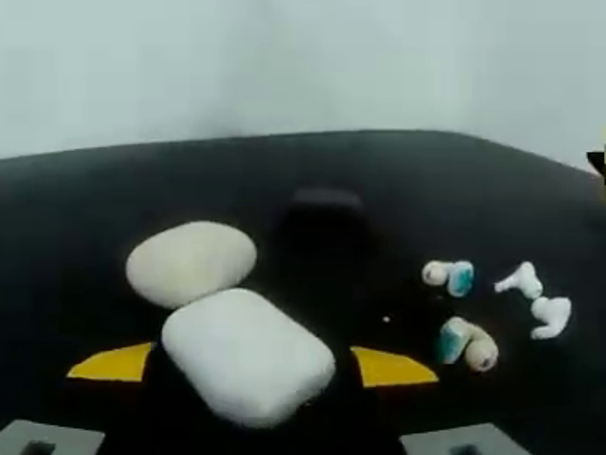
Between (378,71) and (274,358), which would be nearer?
(274,358)

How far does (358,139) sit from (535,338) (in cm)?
48.8

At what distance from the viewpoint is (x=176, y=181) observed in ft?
1.032

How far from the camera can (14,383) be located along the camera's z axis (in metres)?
0.086

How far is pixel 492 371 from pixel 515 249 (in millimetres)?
133

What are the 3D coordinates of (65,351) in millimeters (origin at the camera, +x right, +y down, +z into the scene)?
(-91, 52, 109)

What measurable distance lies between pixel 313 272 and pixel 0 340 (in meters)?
0.158

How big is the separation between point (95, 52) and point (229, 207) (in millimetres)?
354

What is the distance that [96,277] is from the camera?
159 millimetres

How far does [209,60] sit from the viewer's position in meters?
0.488

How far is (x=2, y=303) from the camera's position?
4.79 inches

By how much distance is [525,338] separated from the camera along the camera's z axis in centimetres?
13.7

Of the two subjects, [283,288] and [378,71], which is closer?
[283,288]

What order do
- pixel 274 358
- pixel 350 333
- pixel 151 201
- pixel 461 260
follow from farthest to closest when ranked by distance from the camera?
pixel 151 201 > pixel 461 260 > pixel 350 333 > pixel 274 358

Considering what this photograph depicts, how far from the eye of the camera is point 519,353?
0.422 feet

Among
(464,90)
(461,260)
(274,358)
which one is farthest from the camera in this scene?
(464,90)

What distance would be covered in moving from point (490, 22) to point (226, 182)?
0.738m

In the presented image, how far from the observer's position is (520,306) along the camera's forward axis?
16.0cm

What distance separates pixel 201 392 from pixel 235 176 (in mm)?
269

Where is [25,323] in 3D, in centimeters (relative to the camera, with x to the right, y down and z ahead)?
(-11.9, 4.7, 11.5)

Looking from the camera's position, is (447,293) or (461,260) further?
(461,260)

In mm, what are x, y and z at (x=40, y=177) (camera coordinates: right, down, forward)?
(-278, -47, 295)

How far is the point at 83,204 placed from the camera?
0.796 ft
